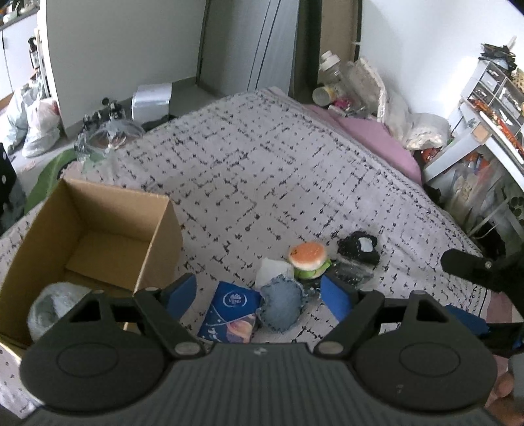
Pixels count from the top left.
is the plush hamburger seen at column 310, row 261 thinner than 0.8 inches across
Return a boolean. False
Checking: how far is the cardboard box seen at column 115, row 240 from my camera right now? No need to be exact. Write numbers in words. Eleven inches.
From the bed cover seen at column 257, row 176, how far is the plush hamburger seen at column 310, row 261? No need to be exact. Write numbers in words. Seven inches.
What's the distance to the bed cover seen at column 257, row 176 from the camera position? No need to be exact. Write numbers in words. Fifteen inches.
What is the depth value of the plush hamburger seen at column 310, row 261? No need to be exact. Write numbers in words. Eleven inches.
